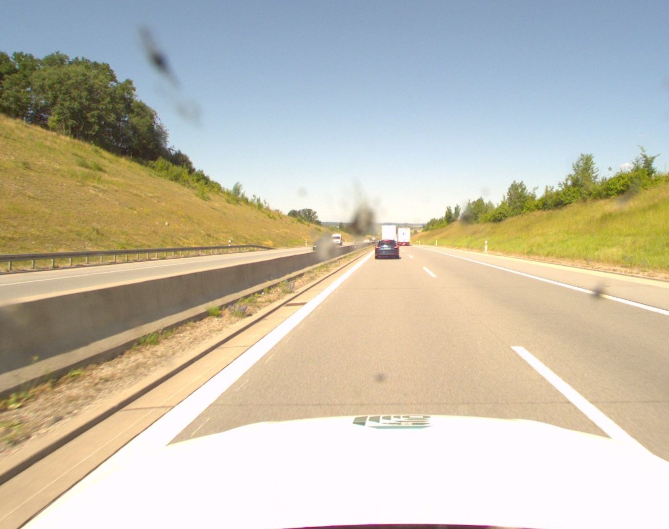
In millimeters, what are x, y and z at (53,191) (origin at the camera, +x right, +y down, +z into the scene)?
(-23307, -6166, 42731)

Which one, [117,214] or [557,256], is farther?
[117,214]

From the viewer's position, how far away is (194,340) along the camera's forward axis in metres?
7.49

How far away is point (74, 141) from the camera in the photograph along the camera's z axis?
258 feet

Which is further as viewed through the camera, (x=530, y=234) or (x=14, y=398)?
(x=530, y=234)

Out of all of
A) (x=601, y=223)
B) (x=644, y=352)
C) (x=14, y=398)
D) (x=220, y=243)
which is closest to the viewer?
(x=14, y=398)

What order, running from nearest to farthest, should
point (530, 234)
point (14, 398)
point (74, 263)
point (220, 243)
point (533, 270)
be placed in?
point (14, 398)
point (533, 270)
point (74, 263)
point (530, 234)
point (220, 243)

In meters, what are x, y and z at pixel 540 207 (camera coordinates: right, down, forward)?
(26.38, -7.18, 57.33)

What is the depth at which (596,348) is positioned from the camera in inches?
241

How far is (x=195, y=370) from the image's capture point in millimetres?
5937

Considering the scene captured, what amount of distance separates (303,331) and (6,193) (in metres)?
35.5

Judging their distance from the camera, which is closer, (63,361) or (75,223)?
(63,361)

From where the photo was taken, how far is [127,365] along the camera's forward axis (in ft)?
19.9

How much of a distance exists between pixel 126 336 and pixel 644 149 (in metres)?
42.2

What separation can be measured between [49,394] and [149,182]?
263 feet

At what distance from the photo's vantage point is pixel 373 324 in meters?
8.48

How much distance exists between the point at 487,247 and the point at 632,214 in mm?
20399

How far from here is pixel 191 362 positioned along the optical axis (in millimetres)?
6487

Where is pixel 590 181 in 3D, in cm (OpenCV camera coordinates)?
(2573, -818, 4446)

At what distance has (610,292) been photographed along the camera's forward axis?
474 inches

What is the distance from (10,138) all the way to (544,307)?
208 ft

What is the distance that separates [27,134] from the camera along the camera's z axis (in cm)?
6458

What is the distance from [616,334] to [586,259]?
67.5ft
